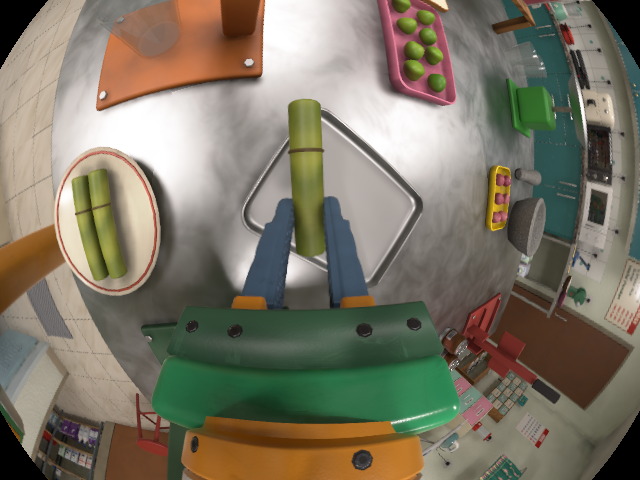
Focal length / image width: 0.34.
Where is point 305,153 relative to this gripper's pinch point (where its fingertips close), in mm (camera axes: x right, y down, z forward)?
(-1, -33, -27)

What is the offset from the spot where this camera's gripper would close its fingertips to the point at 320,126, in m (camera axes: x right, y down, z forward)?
(0.009, -0.055, -0.025)

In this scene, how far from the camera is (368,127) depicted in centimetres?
23.8

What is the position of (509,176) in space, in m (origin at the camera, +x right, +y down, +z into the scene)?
(0.432, -0.145, 0.351)

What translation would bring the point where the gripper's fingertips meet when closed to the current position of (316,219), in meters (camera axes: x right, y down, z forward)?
(0.006, 0.011, -0.012)

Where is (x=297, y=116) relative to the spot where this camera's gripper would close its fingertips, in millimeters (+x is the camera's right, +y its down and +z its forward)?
(-7, -59, -35)

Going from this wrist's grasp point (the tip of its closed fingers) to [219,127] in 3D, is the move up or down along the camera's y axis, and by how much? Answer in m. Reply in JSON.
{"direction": "up", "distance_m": 0.090}

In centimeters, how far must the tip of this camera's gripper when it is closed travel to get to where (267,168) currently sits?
6.8

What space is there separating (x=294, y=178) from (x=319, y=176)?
1.8cm

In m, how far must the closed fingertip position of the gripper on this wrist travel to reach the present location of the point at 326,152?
0.097

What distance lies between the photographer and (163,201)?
18.8cm

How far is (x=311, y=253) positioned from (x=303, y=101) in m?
0.109

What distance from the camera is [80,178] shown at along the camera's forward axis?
118mm

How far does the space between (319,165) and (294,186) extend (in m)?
0.023

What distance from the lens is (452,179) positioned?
308 mm

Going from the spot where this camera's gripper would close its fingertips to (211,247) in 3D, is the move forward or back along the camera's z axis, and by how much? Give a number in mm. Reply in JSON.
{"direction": "forward", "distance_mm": 54}

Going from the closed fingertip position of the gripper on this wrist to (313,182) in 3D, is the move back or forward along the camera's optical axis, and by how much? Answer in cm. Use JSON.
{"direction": "back", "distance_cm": 2.0}

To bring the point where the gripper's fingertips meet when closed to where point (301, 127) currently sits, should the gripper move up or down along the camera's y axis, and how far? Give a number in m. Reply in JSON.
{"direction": "up", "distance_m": 0.051}

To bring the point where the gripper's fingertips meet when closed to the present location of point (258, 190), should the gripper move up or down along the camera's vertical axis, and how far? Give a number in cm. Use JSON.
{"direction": "up", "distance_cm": 2.6}

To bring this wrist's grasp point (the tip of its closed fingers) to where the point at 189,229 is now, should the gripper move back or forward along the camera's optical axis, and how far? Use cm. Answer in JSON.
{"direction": "forward", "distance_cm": 4.0}
